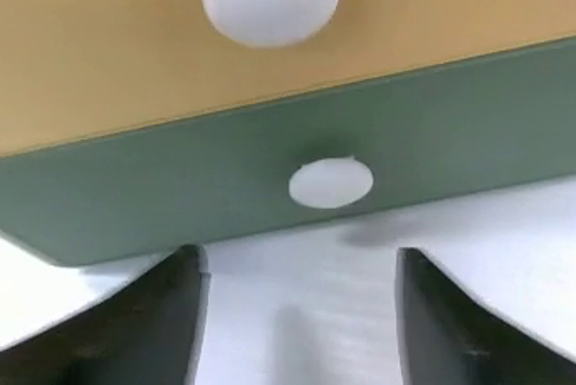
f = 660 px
[request] How far forward, along the gripper's axis, is the green drawer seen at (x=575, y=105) from the tips of the jaws? Answer in inches. Roughly is fine.
[reply] 1 in
[request] Does the extended centerline of the gripper come within 1.5 in of the green drawer?
A: No
B: Yes
[reply] A: No
